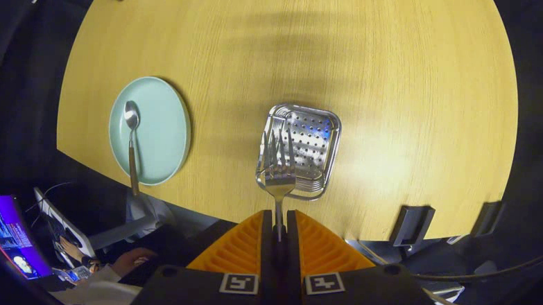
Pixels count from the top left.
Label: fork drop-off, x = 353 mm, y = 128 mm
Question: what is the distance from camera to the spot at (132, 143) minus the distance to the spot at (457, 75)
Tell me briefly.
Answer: The spot at (132, 143) is farther by 13.8 cm.

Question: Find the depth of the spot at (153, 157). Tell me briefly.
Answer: Roughly 38.0 cm.

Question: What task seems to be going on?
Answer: The gripper is moving a fork at a small metal tray on the table.

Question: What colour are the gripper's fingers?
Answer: Orange and black

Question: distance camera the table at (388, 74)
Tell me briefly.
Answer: That's 27.2 cm.

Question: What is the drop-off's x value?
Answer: 353 mm

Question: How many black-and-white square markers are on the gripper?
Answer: Two

